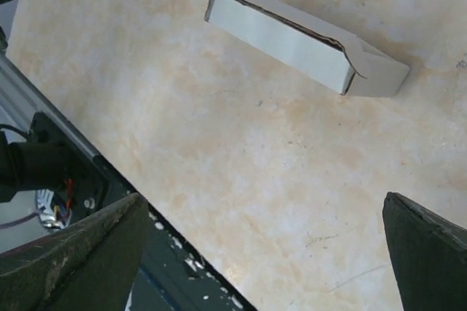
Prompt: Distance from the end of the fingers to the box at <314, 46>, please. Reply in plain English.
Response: The gap between the jaw tips and the box at <314, 46> is about 121 mm.

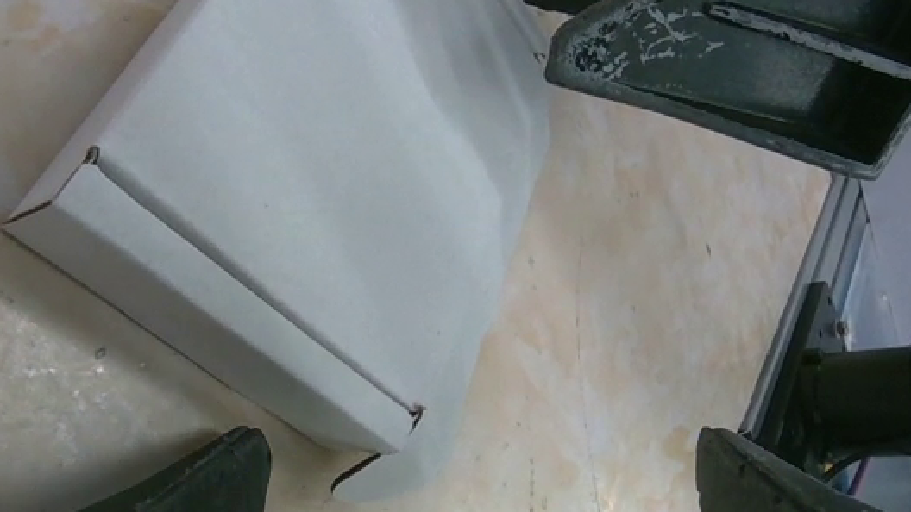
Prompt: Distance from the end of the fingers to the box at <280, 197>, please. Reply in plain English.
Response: The gap between the jaw tips and the box at <280, 197> is about 60 mm.

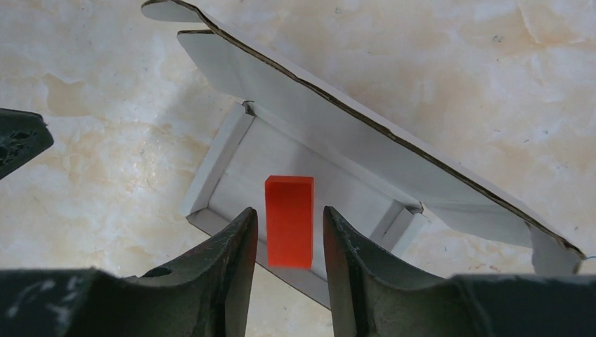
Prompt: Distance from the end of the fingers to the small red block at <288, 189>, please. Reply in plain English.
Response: The gap between the jaw tips and the small red block at <288, 189> is about 11 mm.

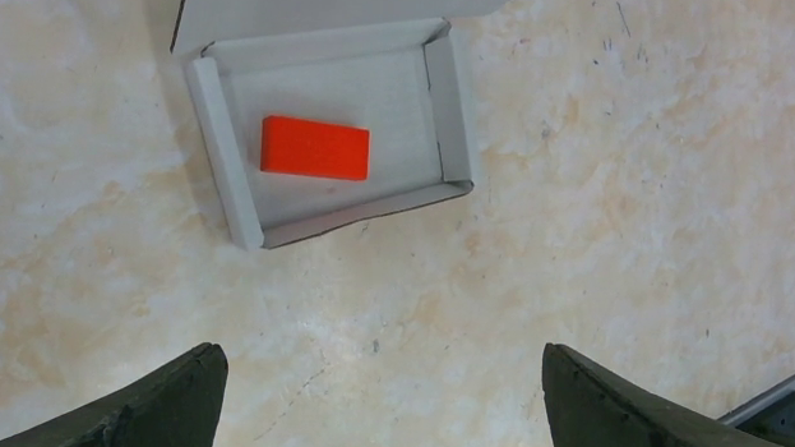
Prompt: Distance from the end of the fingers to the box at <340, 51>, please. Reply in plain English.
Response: The gap between the jaw tips and the box at <340, 51> is about 178 mm.

